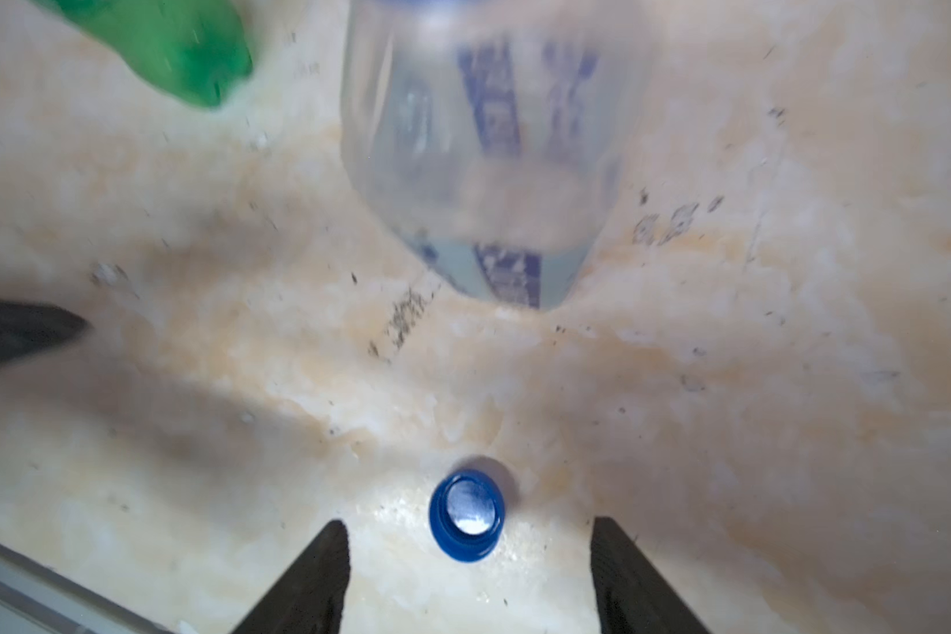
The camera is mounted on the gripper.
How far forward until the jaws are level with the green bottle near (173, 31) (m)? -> About 0.16 meters.
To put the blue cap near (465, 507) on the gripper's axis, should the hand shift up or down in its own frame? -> Down.
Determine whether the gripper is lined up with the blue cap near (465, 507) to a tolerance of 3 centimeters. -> Nope.
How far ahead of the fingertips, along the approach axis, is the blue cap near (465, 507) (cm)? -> About 6 centimeters.
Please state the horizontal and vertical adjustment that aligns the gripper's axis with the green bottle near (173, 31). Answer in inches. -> Left 6 inches, then up 5 inches.
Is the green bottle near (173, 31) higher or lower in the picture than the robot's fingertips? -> Higher.
